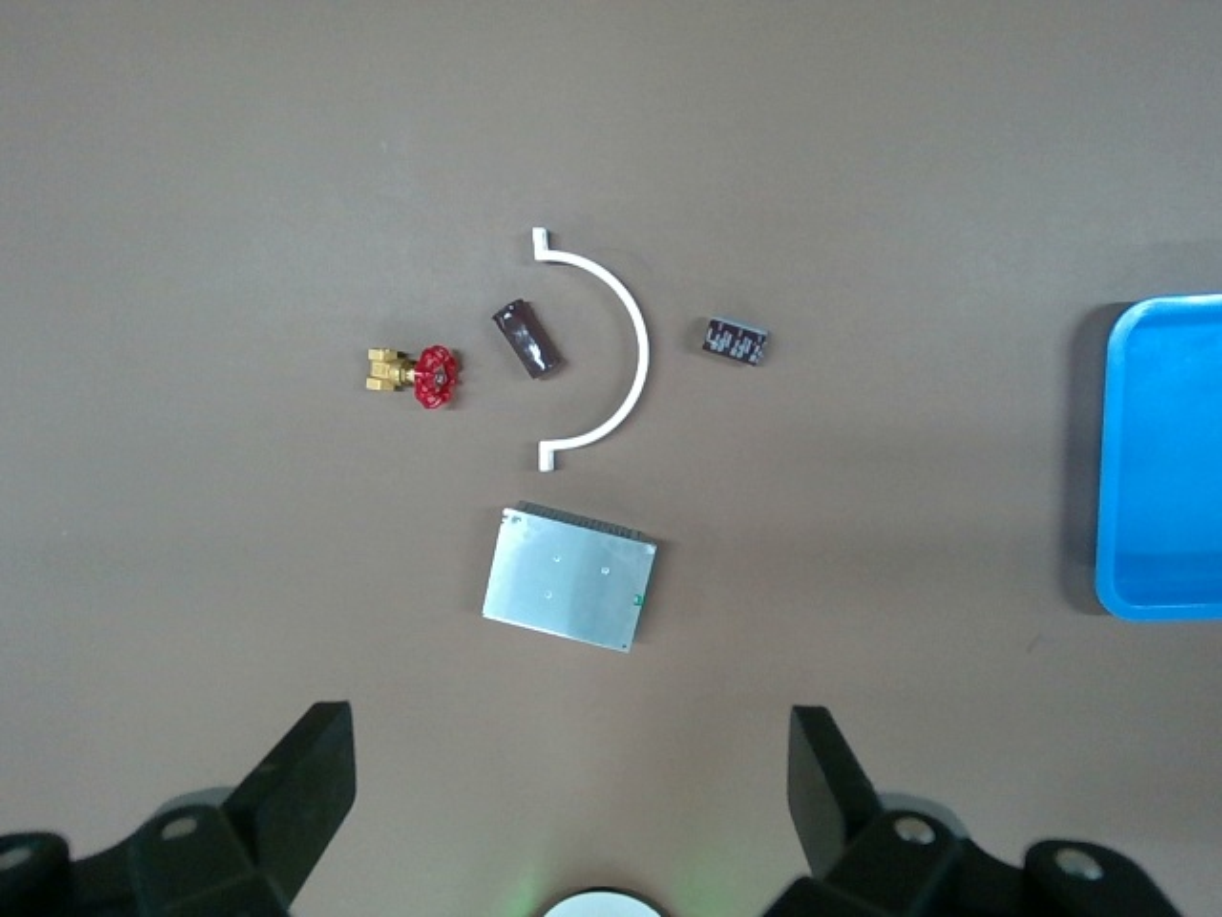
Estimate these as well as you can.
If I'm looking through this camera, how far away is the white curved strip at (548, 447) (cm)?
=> It's about 61.8cm away.
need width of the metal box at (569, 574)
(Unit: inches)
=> The metal box at (569, 574): about 5.0in.
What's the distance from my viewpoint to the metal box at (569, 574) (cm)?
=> It's 62.1cm away.
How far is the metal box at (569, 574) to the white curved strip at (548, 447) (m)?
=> 0.107m
